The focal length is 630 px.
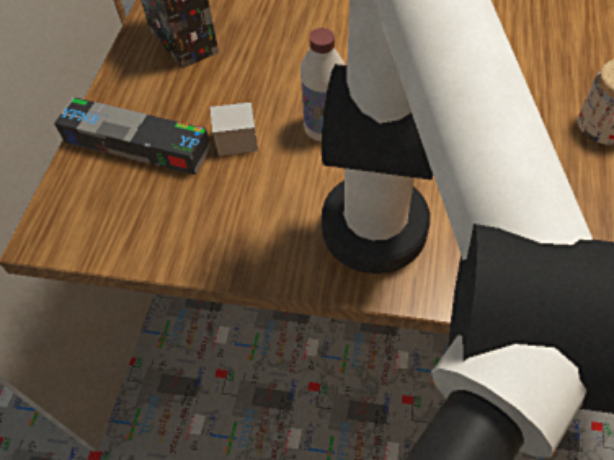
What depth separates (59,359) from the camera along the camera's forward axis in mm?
1342

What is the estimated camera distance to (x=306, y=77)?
0.775 meters

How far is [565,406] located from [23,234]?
681mm

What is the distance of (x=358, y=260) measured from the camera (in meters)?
0.718

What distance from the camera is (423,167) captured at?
22.96 inches

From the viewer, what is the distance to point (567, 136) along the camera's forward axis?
2.784 ft

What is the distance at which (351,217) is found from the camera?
71.5 cm

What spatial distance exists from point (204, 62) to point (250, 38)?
0.083 m

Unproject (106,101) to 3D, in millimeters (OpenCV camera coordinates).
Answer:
(-275, -177, 912)

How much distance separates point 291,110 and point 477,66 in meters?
0.530

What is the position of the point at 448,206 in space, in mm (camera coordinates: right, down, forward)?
(88, -15, 384)

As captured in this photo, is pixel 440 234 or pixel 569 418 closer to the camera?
pixel 569 418

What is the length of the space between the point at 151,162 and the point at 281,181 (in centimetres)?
17.1

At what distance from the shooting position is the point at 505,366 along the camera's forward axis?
30.8cm

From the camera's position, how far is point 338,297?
2.381ft
